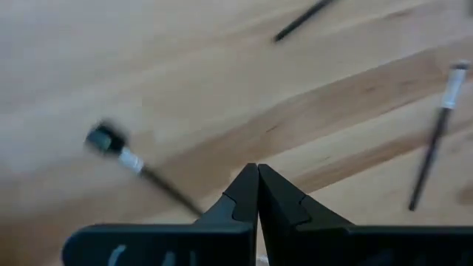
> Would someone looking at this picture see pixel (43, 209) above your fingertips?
No.
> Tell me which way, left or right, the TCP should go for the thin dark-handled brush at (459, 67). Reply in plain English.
Relative to the end effector, the thin dark-handled brush at (459, 67) falls on the right.
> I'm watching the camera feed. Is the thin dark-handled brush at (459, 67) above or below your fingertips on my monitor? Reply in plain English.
The thin dark-handled brush at (459, 67) appears above the fingertips in the image.
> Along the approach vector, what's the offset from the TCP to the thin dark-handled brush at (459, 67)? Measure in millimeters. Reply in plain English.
Ignoring sideways offset, the thin dark-handled brush at (459, 67) is ahead of the fingertips along the gripper's pointing direction by 146 millimeters.
